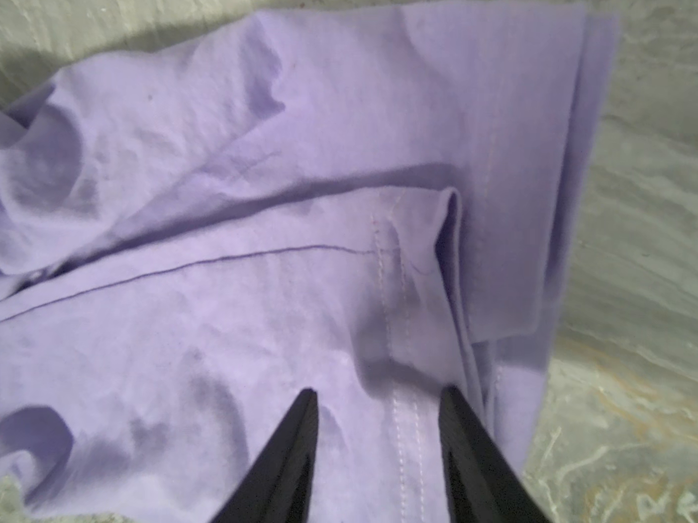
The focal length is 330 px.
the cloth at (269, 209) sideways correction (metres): 0.04 to the left
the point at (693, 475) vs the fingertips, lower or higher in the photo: lower
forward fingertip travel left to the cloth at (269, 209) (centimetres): 4
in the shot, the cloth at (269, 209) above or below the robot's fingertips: above
